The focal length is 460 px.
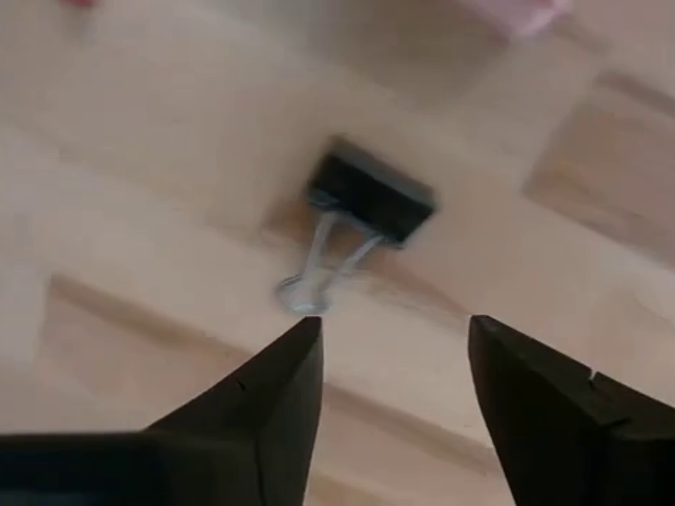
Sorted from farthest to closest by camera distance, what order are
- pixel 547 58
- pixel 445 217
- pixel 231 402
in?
pixel 445 217 > pixel 547 58 > pixel 231 402

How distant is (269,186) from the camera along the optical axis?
13.5 centimetres

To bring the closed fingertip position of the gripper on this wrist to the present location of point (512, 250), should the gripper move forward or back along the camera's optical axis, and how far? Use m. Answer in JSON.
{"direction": "forward", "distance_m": 0.029}

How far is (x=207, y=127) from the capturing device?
130mm

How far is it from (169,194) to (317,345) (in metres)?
0.076

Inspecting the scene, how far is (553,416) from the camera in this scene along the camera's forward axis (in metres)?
0.068

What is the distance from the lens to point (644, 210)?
0.129 metres

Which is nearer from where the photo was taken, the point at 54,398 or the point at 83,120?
the point at 83,120

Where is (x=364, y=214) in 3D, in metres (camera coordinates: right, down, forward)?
(0.008, -0.011, 0.131)

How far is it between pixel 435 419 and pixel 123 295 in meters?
0.119

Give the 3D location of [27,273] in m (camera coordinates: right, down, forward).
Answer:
(-0.102, 0.007, 0.155)

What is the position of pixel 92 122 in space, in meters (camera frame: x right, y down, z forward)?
(-0.069, -0.037, 0.132)

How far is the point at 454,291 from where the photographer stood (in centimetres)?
14.5

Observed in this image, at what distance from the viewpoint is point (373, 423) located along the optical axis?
17.1cm

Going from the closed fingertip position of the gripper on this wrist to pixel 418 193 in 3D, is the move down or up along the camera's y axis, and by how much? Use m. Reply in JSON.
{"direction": "up", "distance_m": 0.035}

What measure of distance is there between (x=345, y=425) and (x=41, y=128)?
0.456 feet

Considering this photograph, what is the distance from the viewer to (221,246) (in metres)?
0.145

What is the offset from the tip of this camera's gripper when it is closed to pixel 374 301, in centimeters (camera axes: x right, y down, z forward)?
(-0.4, -0.3, 4.0)

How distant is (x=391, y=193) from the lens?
0.413ft

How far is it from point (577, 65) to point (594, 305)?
75 mm

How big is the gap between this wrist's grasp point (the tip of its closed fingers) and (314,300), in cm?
4.8

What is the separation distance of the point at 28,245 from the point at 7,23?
0.065 meters

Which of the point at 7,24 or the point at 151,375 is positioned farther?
the point at 151,375

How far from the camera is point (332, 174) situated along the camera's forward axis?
0.127m

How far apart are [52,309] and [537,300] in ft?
0.535

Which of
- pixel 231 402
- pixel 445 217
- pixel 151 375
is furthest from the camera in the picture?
pixel 151 375

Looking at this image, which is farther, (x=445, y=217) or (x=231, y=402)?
(x=445, y=217)
